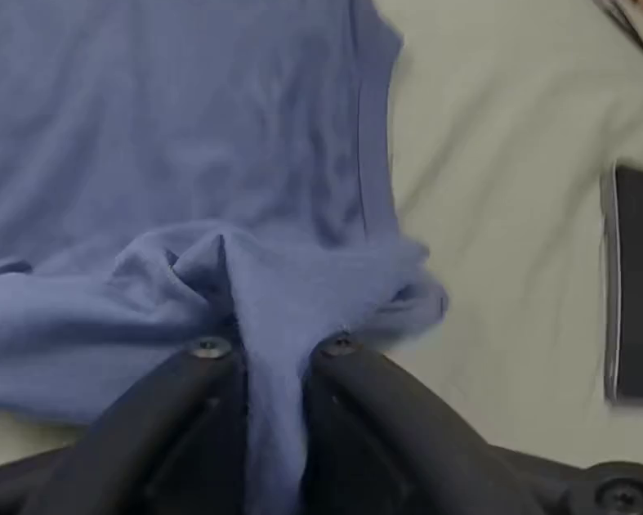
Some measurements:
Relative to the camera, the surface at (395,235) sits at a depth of 0.255 m.
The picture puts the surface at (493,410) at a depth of 0.242 m.
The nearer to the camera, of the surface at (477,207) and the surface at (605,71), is the surface at (477,207).
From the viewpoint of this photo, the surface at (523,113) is 0.298 m away.
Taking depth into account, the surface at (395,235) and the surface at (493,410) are 0.113 m apart.
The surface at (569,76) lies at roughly 0.316 m from the camera.
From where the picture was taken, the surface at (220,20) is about 0.290 m away.
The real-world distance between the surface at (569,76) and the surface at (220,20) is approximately 0.275 m.
